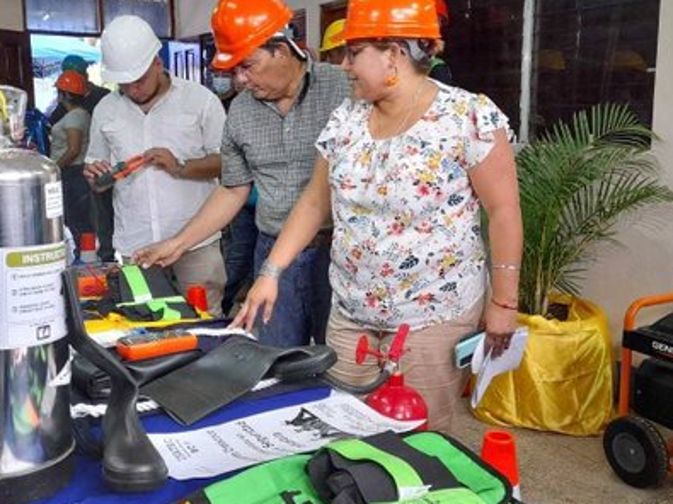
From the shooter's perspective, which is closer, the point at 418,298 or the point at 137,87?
the point at 418,298

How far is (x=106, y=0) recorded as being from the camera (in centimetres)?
826

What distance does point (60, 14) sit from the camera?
8.08 meters

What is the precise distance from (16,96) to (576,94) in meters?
3.25

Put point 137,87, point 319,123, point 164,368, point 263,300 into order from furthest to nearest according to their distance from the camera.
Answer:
point 137,87
point 319,123
point 263,300
point 164,368

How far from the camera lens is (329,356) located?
1.25 metres

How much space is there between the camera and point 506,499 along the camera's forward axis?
0.85m

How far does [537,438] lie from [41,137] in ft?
15.5

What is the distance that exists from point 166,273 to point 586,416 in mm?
1993

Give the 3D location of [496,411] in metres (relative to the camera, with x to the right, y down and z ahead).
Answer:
(0.66, 0.66, 3.16)

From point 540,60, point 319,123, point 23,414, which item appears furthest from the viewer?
point 540,60

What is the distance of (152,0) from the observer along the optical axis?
8.44m

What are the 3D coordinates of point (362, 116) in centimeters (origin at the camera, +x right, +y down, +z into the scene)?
(6, -30, 168)

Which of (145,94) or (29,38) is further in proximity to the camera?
(29,38)

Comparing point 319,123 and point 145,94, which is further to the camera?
point 145,94

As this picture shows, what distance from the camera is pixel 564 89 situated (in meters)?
3.79

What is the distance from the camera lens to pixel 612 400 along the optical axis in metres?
3.17

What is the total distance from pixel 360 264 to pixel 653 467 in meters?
1.49

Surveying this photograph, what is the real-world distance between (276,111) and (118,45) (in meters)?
0.67

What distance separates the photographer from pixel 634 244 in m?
3.44

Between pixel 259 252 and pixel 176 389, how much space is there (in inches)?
44.1

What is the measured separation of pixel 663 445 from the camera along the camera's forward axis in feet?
8.28

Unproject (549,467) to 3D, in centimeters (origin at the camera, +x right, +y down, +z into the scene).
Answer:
(78, 79, 279)
